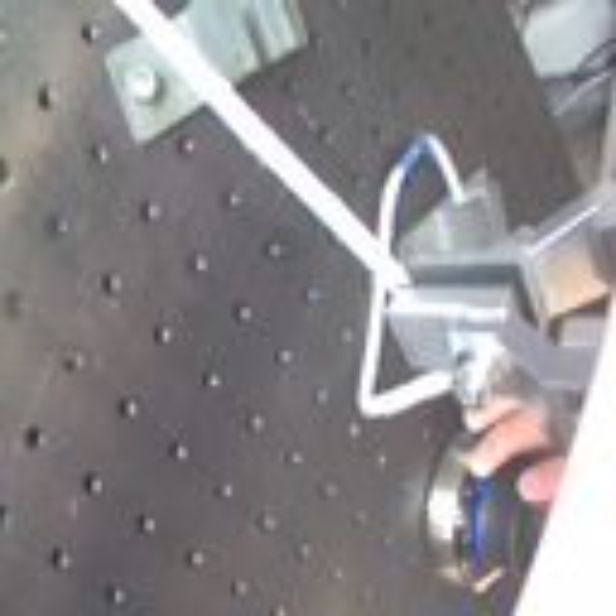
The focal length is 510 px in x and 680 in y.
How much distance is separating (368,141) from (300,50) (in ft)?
0.164

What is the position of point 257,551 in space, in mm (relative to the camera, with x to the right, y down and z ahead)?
(-20, 81, 213)

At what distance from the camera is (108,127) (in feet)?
0.567

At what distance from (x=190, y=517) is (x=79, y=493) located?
0.046 meters

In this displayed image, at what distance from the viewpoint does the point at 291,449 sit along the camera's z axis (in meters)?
0.223

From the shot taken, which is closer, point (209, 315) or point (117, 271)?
point (117, 271)

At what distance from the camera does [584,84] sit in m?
0.741

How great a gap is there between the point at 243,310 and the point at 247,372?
2.0 centimetres

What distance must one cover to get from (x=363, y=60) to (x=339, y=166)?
0.047 meters

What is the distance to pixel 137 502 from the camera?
0.594 ft

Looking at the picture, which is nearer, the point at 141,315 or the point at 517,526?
the point at 141,315

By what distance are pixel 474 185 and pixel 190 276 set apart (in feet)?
0.593

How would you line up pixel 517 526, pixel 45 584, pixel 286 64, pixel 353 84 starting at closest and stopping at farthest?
pixel 45 584 < pixel 286 64 < pixel 353 84 < pixel 517 526

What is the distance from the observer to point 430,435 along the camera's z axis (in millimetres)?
282

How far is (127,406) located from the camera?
18.3 cm

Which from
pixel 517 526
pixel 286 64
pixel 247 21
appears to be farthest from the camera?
pixel 517 526

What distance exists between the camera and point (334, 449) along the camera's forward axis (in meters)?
0.238

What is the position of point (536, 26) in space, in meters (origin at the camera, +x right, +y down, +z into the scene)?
(0.563, -0.509, 1.071)

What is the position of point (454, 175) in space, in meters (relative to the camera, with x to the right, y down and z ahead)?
(0.086, -0.056, 0.275)

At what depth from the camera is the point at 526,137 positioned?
13.51 inches

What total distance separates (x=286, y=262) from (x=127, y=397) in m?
0.081

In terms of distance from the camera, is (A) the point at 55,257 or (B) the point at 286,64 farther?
(B) the point at 286,64

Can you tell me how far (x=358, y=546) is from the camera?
0.819 ft
